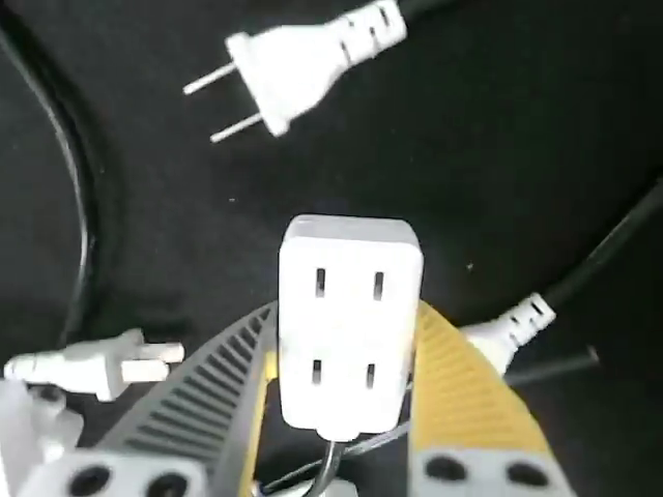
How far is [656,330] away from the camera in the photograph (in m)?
0.156

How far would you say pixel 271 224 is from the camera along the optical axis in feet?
0.458

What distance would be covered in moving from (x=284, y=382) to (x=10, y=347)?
0.104 m

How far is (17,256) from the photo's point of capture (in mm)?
142

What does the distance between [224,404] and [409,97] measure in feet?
0.290

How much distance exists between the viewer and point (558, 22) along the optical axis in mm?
117

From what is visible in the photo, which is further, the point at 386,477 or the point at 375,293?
the point at 386,477

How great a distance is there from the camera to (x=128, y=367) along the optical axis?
14.0 cm

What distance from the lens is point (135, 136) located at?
129 millimetres

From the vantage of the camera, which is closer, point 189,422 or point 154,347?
point 189,422

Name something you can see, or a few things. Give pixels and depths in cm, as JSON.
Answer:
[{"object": "outlet block", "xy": [351, 331], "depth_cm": 11.0}, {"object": "two-prong plug", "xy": [299, 72], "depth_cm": 11.5}, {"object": "small plug", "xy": [92, 362], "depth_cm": 13.5}]

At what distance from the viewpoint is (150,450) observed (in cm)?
7.7

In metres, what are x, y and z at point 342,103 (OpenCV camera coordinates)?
(0.003, -0.039, 0.125)

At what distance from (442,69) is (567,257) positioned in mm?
70

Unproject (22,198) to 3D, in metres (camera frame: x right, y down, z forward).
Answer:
(-0.089, -0.014, 0.135)

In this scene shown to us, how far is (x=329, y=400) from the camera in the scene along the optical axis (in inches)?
4.67

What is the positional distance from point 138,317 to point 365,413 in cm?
8.1

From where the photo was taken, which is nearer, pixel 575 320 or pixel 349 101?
pixel 349 101
